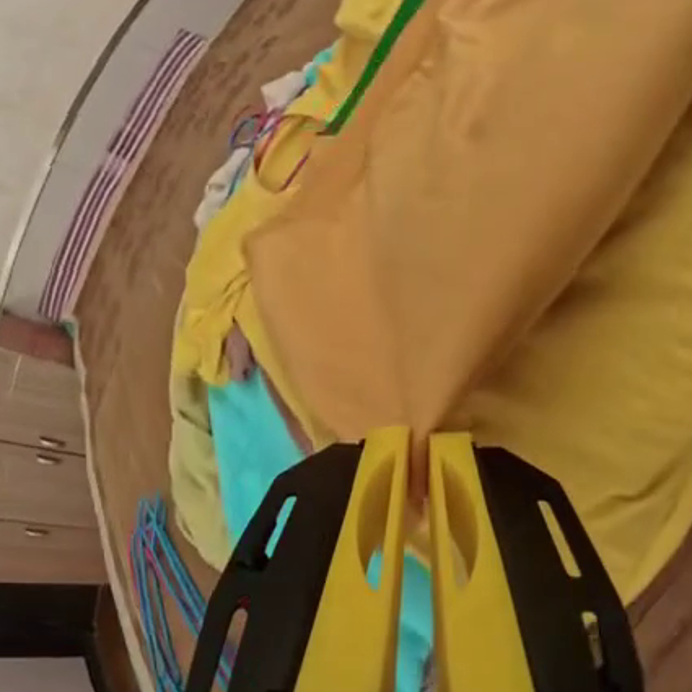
The spot at 74,673 appears at a camera distance of 209 centimetres.
In this image, the depth of the spot at 266,451 is roughly 38 centimetres.
The range from the camera to the spot at 289,586 is 7 centimetres.
Depth comparison of the spot at 100,634 and the spot at 352,663: the farther is the spot at 100,634.
As for the spot at 72,637 and the spot at 230,494, the farther away is the spot at 72,637.
